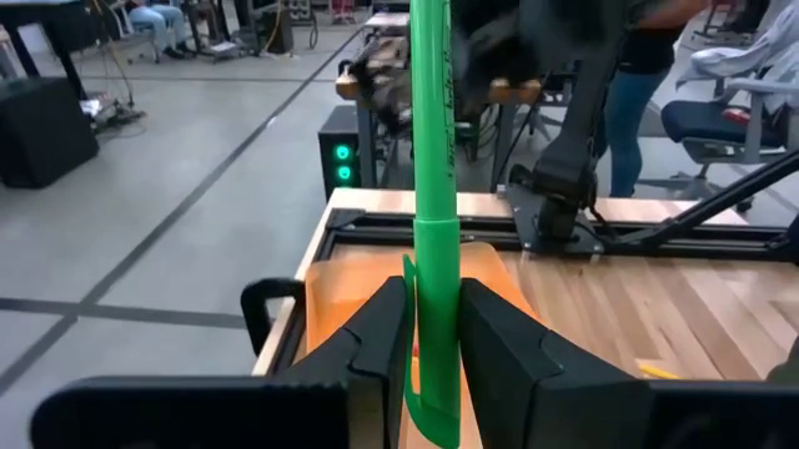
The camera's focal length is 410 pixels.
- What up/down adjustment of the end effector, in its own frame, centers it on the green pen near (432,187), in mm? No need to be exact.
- 31 mm up
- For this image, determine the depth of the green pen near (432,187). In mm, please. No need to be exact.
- 99 mm
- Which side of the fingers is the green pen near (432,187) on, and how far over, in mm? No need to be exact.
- 3 mm to the left
